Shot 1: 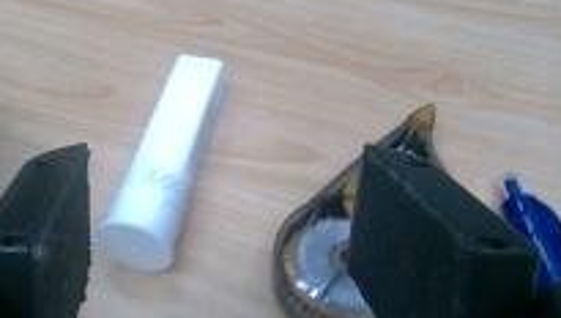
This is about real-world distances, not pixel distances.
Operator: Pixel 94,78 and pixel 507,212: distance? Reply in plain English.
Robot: Somewhere around 17.2 cm.
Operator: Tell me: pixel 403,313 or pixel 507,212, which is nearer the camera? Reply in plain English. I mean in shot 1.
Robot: It's pixel 403,313.
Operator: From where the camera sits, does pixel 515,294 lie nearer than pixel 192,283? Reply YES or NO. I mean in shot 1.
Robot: YES
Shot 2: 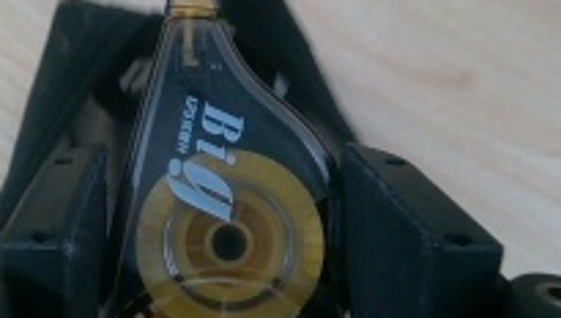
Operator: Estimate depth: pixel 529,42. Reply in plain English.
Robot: 24.3 cm.
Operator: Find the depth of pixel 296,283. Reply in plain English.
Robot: Roughly 9.3 cm from the viewpoint.
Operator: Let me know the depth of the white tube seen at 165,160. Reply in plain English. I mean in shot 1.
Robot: Roughly 20.0 cm.
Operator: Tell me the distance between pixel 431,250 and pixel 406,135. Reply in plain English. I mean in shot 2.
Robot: About 14.9 cm apart.
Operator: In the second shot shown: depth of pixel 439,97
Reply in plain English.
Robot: Looks like 23.1 cm.
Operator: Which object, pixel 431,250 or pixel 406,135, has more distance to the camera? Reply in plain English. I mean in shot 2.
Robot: I'd go with pixel 406,135.
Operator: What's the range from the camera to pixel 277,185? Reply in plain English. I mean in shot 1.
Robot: I'd say 22.7 cm.
